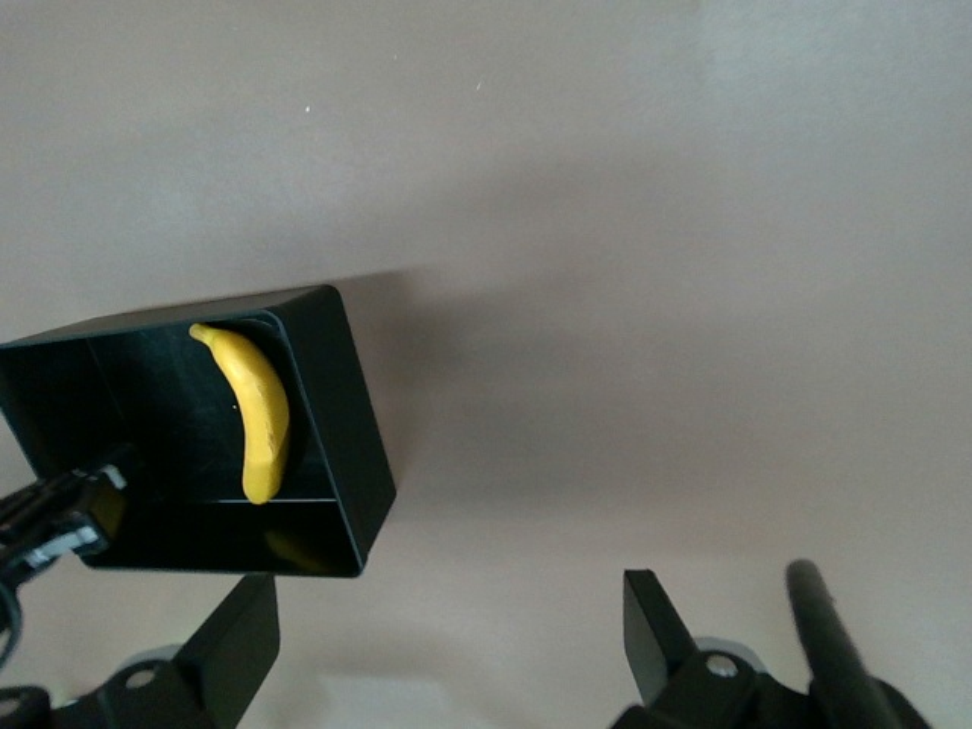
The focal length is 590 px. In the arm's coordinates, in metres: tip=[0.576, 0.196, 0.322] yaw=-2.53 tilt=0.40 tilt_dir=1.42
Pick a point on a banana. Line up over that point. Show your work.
Banana: at (261, 398)
Spot straight below the gripper: (588, 285)
Offset right in the picture ≈ -0.272 m
Offset up in the picture ≈ -0.104 m
Picture right, in the arm's axes = (cos(yaw), sin(yaw)) = (cos(-2.53), sin(-2.53)) = (-0.819, -0.574)
Picture up, in the arm's axes = (-sin(yaw), cos(yaw)) = (0.574, -0.819)
Move = offset right × picture right + offset up × picture up = -0.272 × (-0.819, -0.574) + (-0.104) × (0.574, -0.819) = (0.163, 0.241) m
Goal = tip + move = (0.576, 0.196) + (0.163, 0.241) = (0.739, 0.437) m
Length of the move = √(0.163² + 0.241²) = 0.291 m
Lined up before moving (within 0.02 m)? 0.291 ≥ 0.02, so no
